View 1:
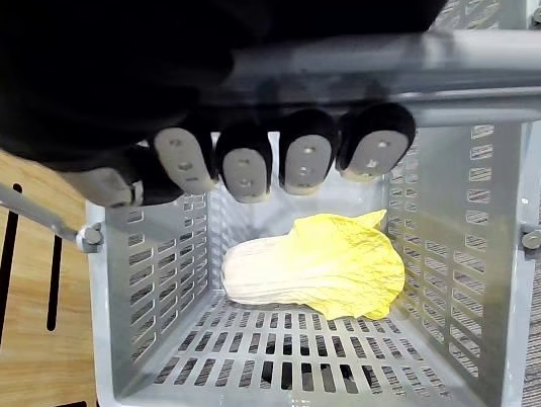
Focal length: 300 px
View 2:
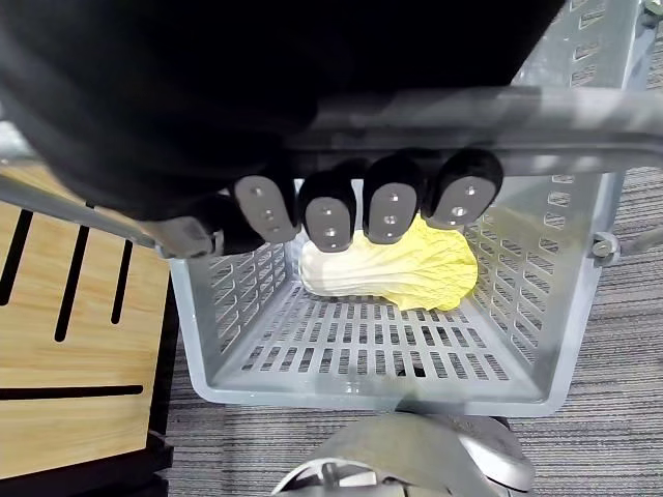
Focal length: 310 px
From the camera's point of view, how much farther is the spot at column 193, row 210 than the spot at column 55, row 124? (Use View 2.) 1.3 inches
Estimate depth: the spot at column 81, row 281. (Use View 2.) 19.0 inches
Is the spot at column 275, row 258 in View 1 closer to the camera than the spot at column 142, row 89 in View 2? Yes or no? no
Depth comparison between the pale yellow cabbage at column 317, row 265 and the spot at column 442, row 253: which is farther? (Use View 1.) the pale yellow cabbage at column 317, row 265
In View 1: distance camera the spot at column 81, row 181 3.1 inches
